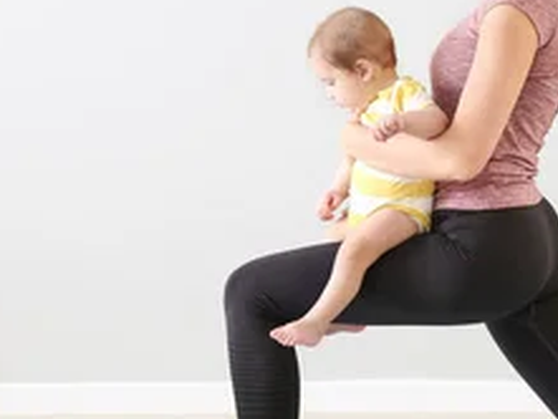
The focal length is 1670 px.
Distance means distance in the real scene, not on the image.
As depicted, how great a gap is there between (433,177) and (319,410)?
1677 mm

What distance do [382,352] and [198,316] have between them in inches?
18.6

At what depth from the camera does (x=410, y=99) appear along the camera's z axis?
273 cm

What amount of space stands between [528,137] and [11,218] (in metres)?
1.86

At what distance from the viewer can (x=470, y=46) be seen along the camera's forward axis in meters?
2.74

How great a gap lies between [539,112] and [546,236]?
21 cm

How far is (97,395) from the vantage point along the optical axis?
4.29 metres

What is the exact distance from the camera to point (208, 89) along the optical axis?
13.8 feet

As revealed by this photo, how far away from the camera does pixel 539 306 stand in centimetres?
282

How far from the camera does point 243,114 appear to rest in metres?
4.21

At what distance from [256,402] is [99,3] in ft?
5.45

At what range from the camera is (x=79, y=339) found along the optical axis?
4.30m

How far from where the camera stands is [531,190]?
2.78 m

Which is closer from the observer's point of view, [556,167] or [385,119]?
[385,119]

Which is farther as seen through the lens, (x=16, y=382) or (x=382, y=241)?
(x=16, y=382)

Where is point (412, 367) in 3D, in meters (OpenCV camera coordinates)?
(0.34, 0.40, 4.25)

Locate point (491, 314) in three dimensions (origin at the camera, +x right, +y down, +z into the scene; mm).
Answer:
(352, 175, 2768)

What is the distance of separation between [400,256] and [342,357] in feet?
5.04

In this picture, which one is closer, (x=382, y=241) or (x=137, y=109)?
(x=382, y=241)

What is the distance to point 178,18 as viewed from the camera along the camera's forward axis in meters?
4.20

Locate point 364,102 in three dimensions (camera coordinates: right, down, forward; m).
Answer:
(0.14, -0.18, 2.78)
